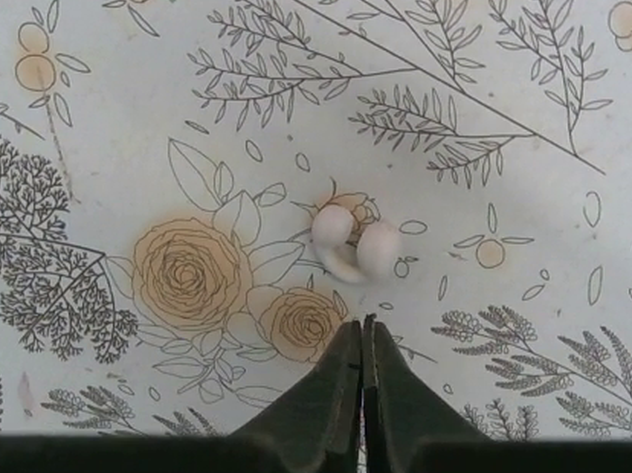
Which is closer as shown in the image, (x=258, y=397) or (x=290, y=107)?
(x=290, y=107)

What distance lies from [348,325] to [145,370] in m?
0.101

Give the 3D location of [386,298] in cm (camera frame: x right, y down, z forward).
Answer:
(2.3, 2.0, 19.3)

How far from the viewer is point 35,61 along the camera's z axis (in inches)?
7.57

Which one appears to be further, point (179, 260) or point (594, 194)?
point (179, 260)

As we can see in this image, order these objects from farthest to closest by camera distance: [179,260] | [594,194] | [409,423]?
[179,260], [594,194], [409,423]

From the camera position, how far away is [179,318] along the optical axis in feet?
0.674

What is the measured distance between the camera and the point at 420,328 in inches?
7.63

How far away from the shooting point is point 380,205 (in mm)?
186

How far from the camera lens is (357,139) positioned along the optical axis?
18.3 centimetres

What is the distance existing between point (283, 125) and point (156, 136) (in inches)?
1.58

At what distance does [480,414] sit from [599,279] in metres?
0.060

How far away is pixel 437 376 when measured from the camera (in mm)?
197

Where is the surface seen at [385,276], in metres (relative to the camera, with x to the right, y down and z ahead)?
(0.022, 0.013, 0.191)

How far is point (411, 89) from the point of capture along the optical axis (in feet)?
0.580

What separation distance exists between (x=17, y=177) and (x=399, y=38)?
129 millimetres

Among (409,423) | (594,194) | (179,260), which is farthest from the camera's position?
(179,260)

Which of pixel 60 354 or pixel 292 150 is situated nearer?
pixel 292 150

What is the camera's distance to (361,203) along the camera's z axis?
18.7 centimetres

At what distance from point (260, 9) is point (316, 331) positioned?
0.101 m

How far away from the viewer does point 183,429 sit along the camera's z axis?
0.215 meters

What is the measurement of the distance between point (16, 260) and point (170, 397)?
6.9 cm

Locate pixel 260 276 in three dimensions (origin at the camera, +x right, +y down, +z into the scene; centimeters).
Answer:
(-1.8, 1.3, 19.8)
